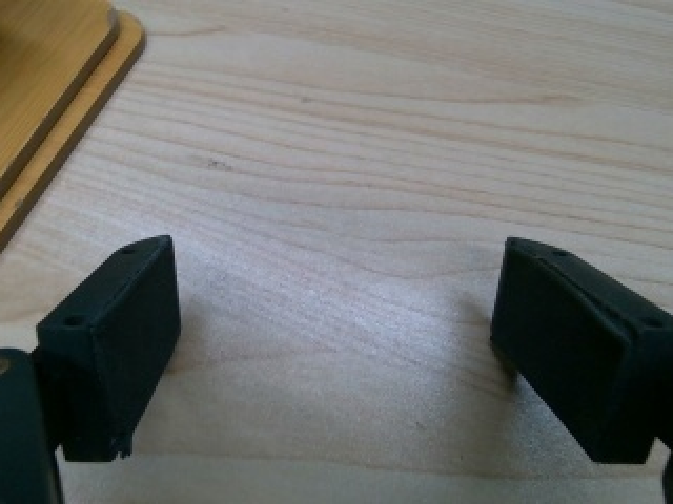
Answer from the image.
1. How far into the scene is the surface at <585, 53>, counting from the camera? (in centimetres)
Approx. 15.6 cm
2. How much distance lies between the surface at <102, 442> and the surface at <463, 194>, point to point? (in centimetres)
Approx. 10.1 cm
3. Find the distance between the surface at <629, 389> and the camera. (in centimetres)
Approx. 6.5 cm
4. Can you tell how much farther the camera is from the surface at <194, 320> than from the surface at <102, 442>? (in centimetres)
Approx. 4.0 cm
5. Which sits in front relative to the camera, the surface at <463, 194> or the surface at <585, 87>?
The surface at <463, 194>
